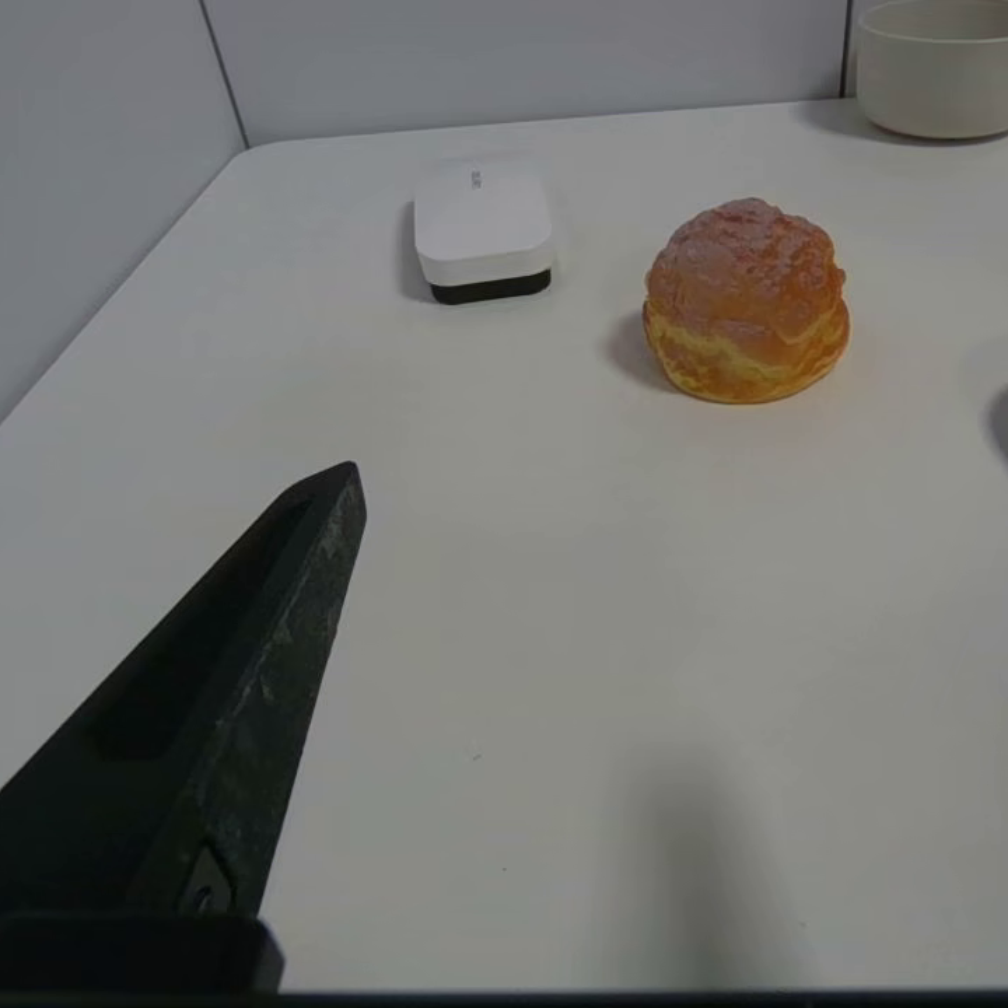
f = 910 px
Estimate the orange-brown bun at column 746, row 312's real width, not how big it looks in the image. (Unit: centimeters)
Around 7.0 centimeters, I'd say.
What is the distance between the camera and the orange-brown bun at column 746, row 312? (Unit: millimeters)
About 306 millimeters from the camera.
